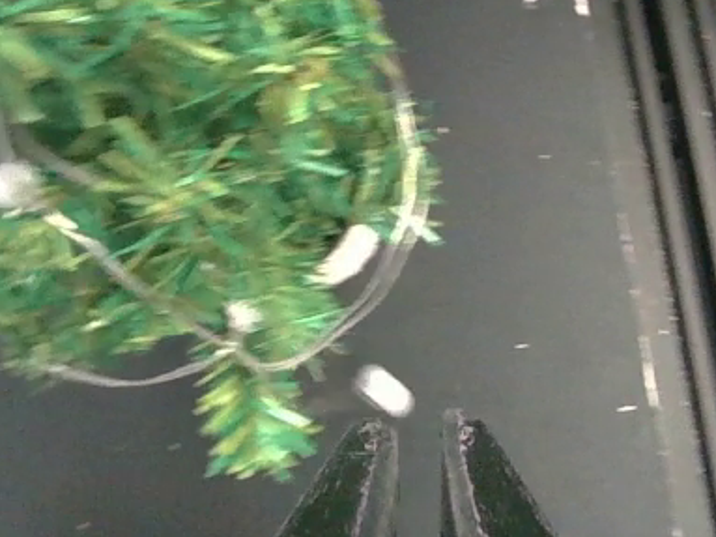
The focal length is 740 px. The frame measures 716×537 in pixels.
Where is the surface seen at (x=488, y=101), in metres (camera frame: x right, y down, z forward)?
(0.076, -0.097, 0.418)

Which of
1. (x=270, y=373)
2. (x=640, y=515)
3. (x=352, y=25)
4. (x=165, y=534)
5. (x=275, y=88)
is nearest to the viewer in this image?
(x=275, y=88)

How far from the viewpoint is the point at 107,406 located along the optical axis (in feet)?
1.45

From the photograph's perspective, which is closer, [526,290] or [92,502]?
[526,290]

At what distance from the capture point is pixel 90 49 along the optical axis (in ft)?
0.59

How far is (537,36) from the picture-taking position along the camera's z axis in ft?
1.37

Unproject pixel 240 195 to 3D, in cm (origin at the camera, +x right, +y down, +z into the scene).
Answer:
(-3.1, -2.0, 19.8)

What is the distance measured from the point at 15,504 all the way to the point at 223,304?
29.1 cm

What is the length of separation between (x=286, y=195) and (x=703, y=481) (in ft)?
0.93

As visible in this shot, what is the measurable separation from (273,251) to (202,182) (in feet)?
0.13

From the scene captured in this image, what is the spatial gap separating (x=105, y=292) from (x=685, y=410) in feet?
0.98

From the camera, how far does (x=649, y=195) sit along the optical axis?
1.305ft

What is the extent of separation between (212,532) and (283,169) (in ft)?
0.92

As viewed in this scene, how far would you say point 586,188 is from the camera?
399 mm

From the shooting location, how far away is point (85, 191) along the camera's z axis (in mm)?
199

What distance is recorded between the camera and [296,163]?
0.20 m

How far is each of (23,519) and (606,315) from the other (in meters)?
0.35

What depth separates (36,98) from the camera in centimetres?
18.6

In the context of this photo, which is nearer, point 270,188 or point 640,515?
point 270,188

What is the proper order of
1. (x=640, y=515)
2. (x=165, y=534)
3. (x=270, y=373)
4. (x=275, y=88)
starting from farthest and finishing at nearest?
(x=165, y=534)
(x=640, y=515)
(x=270, y=373)
(x=275, y=88)

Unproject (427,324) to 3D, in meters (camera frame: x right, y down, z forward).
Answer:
(0.039, 0.030, 0.409)

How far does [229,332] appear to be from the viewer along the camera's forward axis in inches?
9.70

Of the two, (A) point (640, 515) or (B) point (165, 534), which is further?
(B) point (165, 534)
